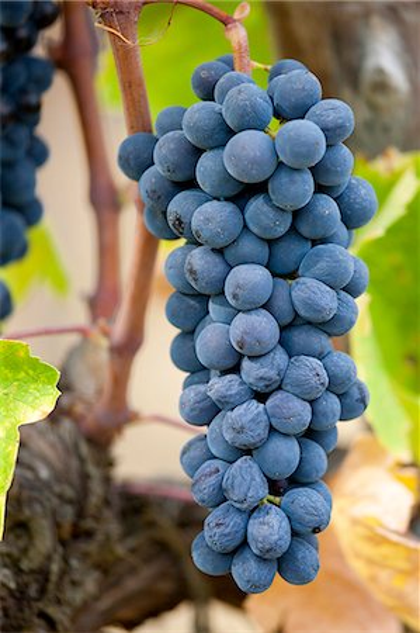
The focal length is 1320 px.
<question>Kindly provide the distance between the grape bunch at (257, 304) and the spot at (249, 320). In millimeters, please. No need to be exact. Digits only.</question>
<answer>5</answer>
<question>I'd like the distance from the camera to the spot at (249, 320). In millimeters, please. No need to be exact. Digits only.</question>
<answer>379</answer>
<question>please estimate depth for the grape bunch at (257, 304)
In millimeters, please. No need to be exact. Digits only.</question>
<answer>380</answer>
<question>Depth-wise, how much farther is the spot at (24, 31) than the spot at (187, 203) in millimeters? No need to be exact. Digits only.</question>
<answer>126</answer>
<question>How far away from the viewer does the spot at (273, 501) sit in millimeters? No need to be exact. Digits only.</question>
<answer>386</answer>
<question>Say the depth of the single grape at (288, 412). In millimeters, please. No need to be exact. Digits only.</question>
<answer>377</answer>
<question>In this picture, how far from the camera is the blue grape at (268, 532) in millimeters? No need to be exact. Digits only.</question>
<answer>371</answer>
